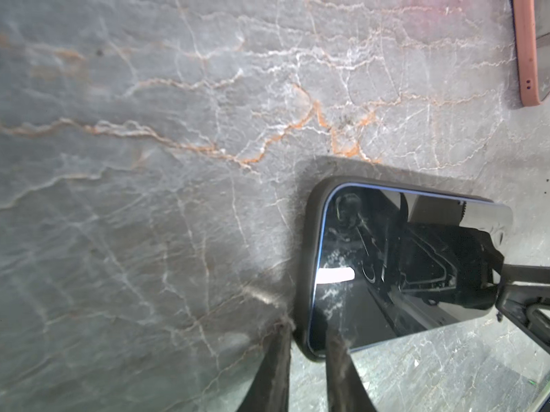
Operator: Give the depth of the dark case at (306, 267) relative to the camera.
Robot: 9.4 cm or so.
Operator: I want to know how far the spot at (409, 174) is from the spot at (472, 343).
Robot: About 16.1 cm, straight-line.
Operator: Between the spot at (51, 258) and the spot at (378, 175), which is further from where the shot was taken?
Robot: I'd go with the spot at (378, 175).
Operator: how far the spot at (423, 106) from the dark case at (306, 267)
Robot: 10.6 cm
Operator: Is the spot at (297, 198) or the spot at (423, 106) the nearer one?
Robot: That would be the spot at (297, 198).
